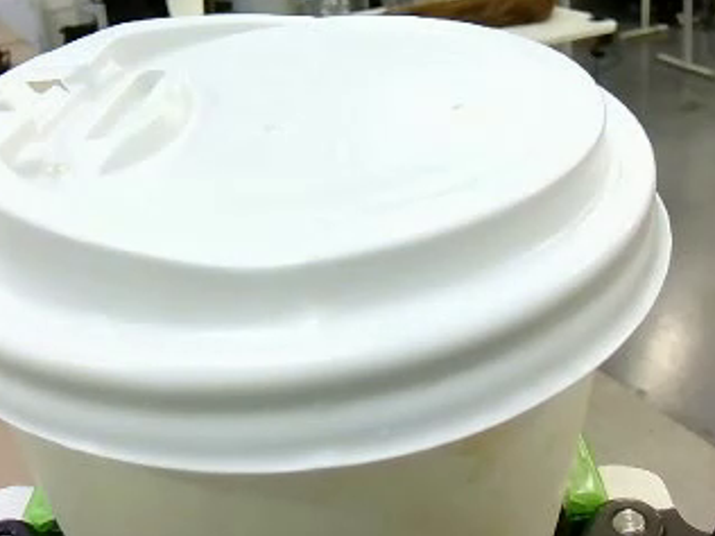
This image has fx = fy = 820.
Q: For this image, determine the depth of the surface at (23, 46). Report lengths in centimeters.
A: Around 216.5 centimeters.
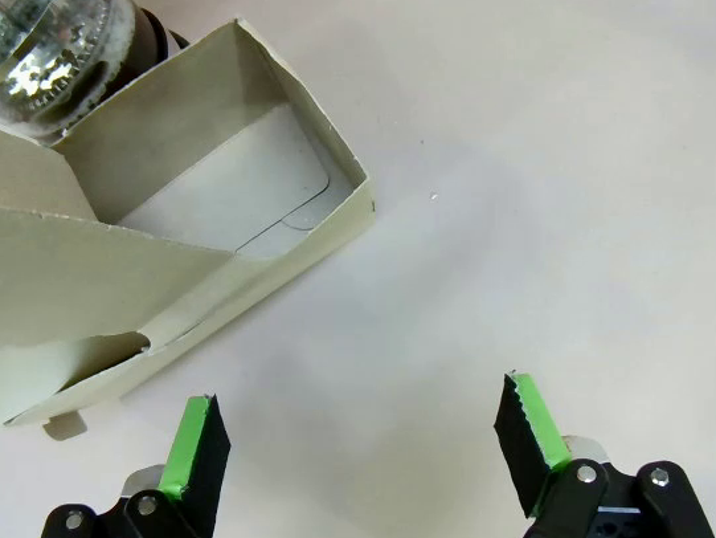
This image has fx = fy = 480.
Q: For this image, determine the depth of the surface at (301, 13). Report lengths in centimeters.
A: Around 26.0 centimeters.
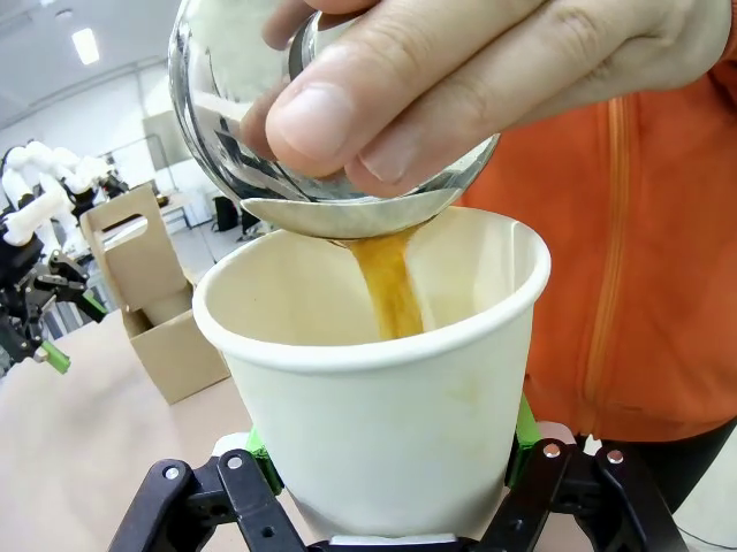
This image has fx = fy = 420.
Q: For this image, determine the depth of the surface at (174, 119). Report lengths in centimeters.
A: Around 522.8 centimeters.
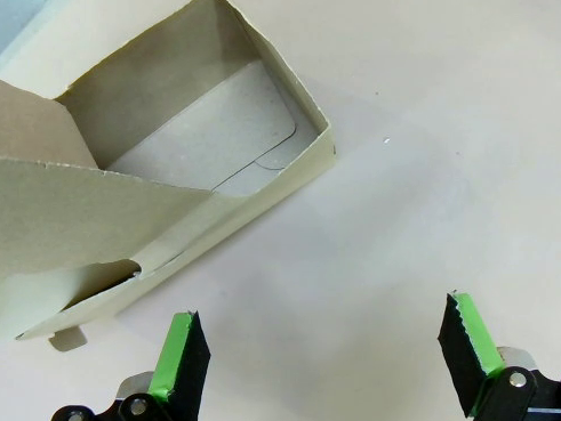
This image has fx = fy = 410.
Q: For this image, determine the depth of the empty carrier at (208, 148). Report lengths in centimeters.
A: Around 25.8 centimeters.
